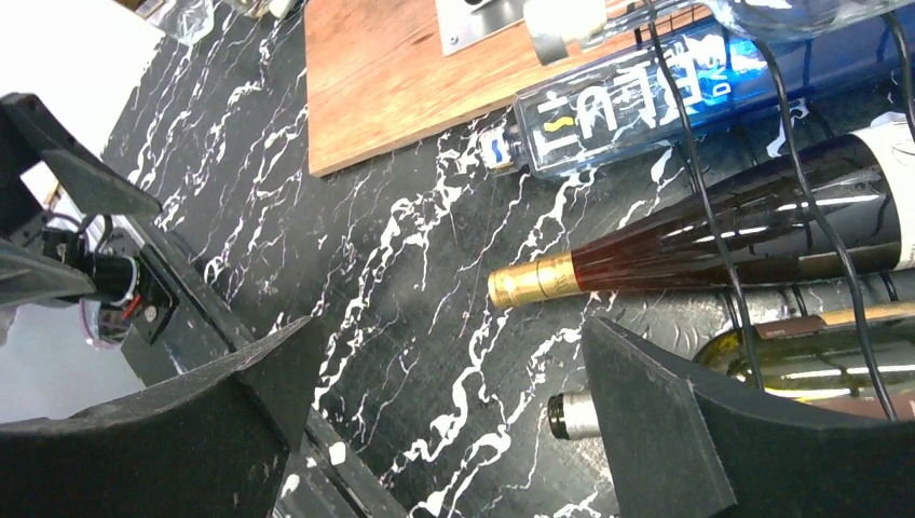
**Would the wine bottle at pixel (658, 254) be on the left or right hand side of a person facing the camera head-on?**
left

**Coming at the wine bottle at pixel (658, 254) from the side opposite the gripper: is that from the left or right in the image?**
right

